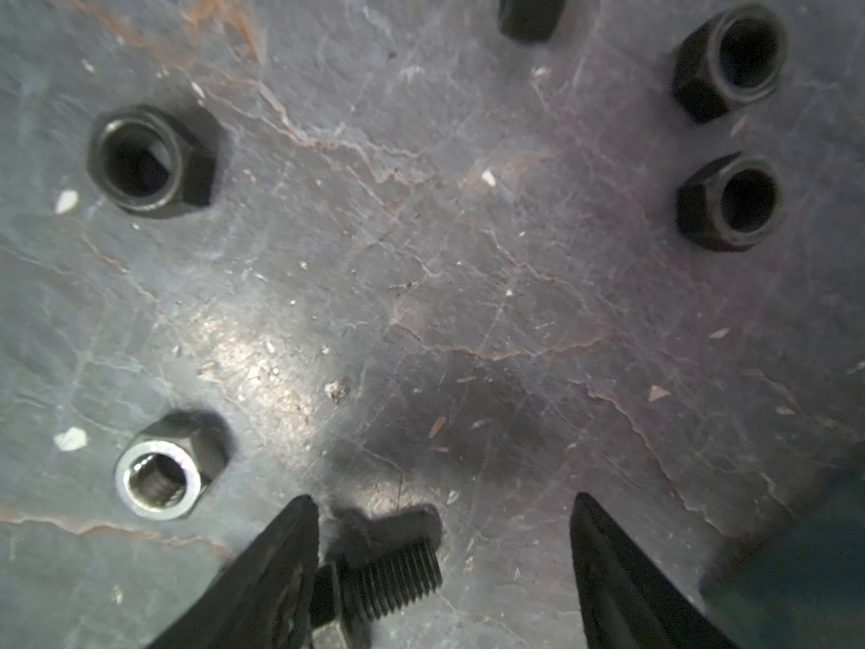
Suppose a light puff of air blows the shiny silver nut seen at (x=175, y=457) slightly toward the camera's left. Do the shiny silver nut seen at (x=175, y=457) and the black nut seen at (x=733, y=53) end up further apart or closer together? Further apart.
Suppose the wrist-camera picture is spun 180 degrees. Of the shiny silver nut seen at (x=175, y=457) or the black nut seen at (x=733, y=53), which ends up closer to the image's bottom? The black nut.
Going to the shiny silver nut seen at (x=175, y=457) and then back again, does the gripper move leftward first, in the camera's view? Yes.
